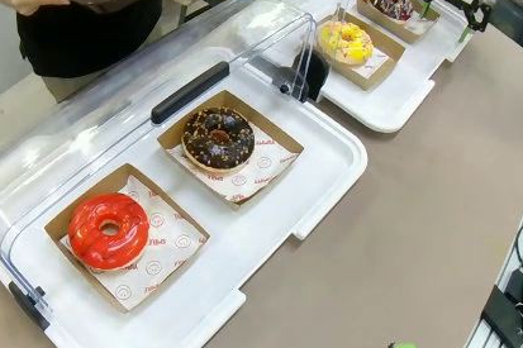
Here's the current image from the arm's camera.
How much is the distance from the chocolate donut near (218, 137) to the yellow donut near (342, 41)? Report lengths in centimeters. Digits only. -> 30.4
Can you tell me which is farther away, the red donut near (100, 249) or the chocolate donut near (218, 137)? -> chocolate donut
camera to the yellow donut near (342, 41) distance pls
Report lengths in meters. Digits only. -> 0.689
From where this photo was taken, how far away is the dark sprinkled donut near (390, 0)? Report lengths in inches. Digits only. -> 30.1
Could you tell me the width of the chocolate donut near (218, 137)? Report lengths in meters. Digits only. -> 0.092
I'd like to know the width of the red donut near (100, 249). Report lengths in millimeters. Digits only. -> 89
